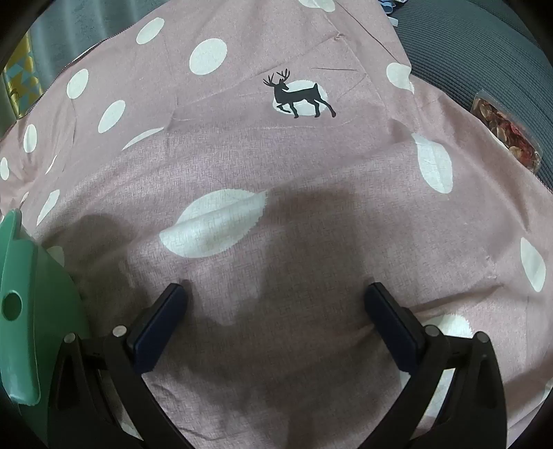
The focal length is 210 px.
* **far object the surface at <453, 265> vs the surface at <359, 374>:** the surface at <453, 265>
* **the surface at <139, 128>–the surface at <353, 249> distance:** 28cm
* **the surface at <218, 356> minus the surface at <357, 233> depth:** -3cm
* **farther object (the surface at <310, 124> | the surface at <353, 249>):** the surface at <310, 124>
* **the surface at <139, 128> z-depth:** 21cm
